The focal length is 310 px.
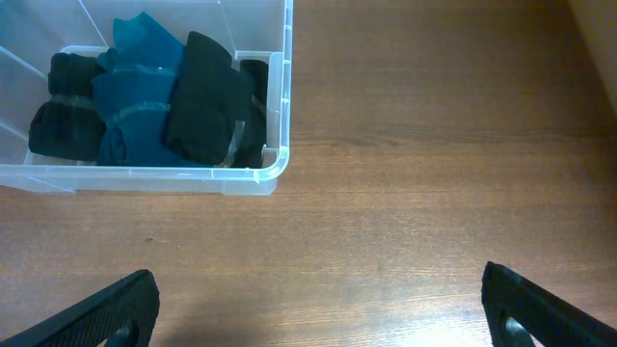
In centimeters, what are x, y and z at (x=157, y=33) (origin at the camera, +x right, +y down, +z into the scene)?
(-20.4, -19.2, 42.8)

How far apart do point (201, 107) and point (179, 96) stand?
0.035 metres

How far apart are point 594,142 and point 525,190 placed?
6.15 inches

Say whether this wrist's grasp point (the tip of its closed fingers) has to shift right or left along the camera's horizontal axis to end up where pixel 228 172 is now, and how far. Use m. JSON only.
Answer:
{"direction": "left", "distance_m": 0.076}

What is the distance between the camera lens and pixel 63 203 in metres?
0.423

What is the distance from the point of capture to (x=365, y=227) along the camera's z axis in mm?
430

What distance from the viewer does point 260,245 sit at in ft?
1.364

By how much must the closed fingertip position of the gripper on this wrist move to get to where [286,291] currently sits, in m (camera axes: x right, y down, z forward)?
(-0.024, 0.117, 0.304)

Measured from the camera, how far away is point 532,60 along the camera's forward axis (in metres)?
0.543

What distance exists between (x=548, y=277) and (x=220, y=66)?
0.515 metres

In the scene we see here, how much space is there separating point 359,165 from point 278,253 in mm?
171

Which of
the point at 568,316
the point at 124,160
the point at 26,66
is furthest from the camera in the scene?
the point at 26,66

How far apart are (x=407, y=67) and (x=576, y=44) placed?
1.066 ft

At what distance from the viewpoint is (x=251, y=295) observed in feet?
1.295

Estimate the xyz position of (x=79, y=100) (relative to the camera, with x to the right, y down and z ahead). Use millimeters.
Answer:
(-306, -97, 419)

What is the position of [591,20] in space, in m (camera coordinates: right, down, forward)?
(0.516, -0.274, 0.561)

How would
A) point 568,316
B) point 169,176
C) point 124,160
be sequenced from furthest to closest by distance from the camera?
point 124,160 → point 169,176 → point 568,316

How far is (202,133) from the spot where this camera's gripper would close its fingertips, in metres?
0.295

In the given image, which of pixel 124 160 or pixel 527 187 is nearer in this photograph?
pixel 124 160

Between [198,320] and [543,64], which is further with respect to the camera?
[543,64]

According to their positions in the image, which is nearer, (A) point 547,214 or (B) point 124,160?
(B) point 124,160

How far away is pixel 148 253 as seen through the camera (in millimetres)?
407

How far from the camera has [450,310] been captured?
39.9cm

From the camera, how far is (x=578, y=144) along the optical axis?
0.490 meters

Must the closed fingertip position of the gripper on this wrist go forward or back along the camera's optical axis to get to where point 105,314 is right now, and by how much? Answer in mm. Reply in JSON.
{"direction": "back", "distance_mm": 28}

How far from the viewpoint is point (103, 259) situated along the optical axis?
401 mm

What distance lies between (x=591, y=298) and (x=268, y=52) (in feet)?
1.908
